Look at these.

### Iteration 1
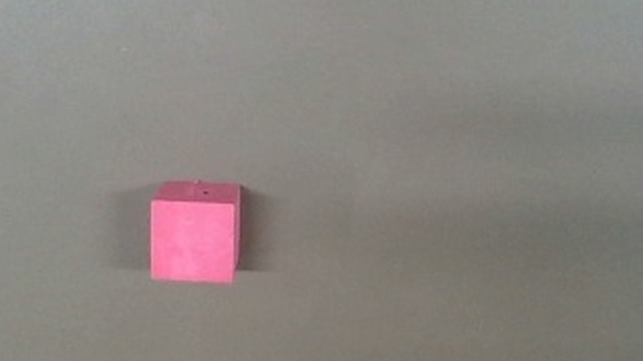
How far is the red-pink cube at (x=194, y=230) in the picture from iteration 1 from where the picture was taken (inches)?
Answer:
21.9 inches.

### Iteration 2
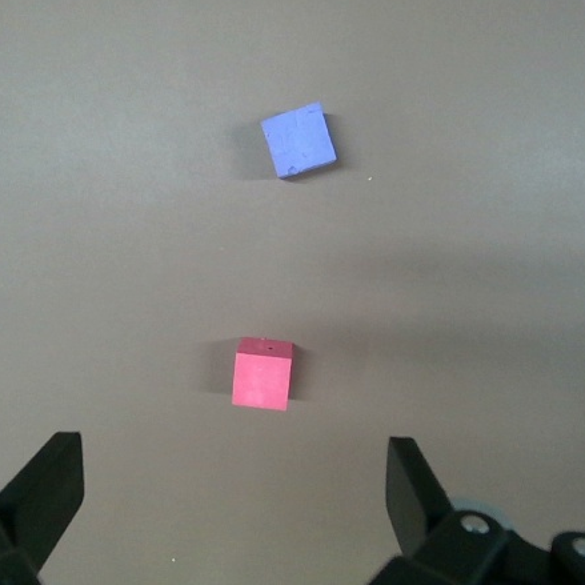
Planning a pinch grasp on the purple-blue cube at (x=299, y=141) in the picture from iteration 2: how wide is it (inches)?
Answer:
2.5 inches.
